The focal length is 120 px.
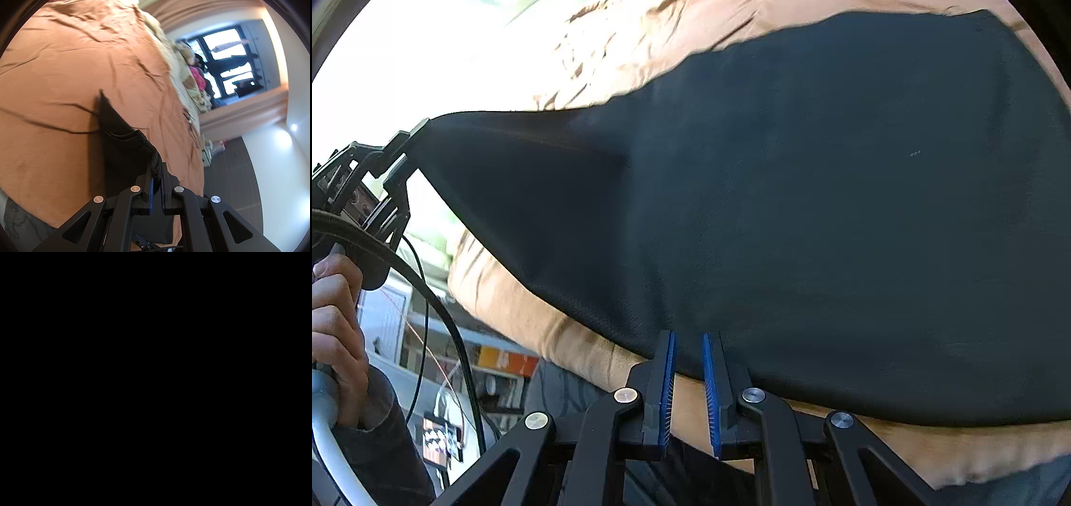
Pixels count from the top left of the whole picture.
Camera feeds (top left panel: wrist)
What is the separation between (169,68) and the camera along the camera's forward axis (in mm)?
864

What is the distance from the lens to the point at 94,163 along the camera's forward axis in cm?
22.7

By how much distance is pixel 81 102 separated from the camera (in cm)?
23.7

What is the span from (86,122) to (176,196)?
9.86 inches

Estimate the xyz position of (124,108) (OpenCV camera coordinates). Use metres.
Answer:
(-0.106, -0.089, 0.383)

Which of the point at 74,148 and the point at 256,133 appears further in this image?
the point at 256,133

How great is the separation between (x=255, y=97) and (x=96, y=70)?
7.252 ft

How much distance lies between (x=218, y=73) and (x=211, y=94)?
18.14 inches

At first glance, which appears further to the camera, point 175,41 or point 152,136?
point 175,41

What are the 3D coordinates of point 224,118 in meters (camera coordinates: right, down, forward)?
(1.128, -0.258, 1.726)

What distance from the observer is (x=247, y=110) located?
1581 millimetres

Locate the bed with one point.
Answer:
(58,81)

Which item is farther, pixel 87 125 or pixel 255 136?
pixel 255 136

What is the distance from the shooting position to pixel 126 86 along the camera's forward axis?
423 millimetres

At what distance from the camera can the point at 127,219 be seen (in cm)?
4.9

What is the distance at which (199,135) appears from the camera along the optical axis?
4.373ft

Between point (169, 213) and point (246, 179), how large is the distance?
194.8 centimetres

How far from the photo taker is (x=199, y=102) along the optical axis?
1728mm
